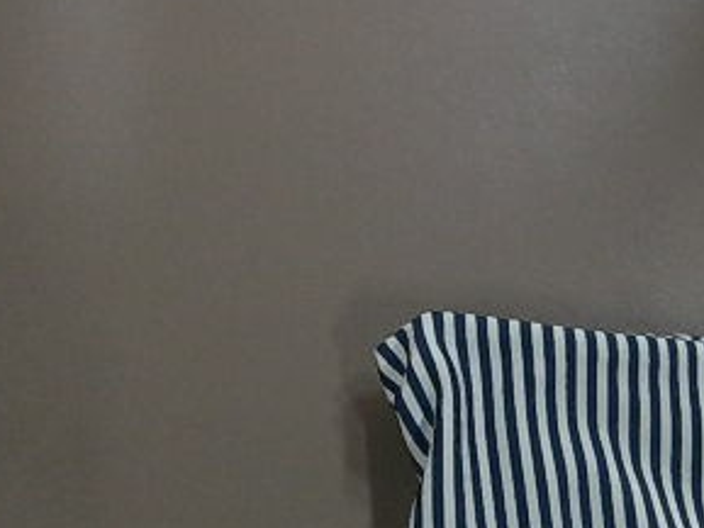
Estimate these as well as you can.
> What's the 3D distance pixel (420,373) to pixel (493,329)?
Approx. 2.7 cm
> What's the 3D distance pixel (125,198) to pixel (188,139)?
Approx. 2.9 cm
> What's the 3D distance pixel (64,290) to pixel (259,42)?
Approx. 11.1 cm
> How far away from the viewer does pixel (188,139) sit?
Approx. 37.2 cm
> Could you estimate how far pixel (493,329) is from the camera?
Approx. 34.7 cm
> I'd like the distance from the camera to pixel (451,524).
Approx. 32.8 cm
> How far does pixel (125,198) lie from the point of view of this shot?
Approx. 36.0 cm
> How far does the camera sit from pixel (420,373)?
Approx. 33.9 cm
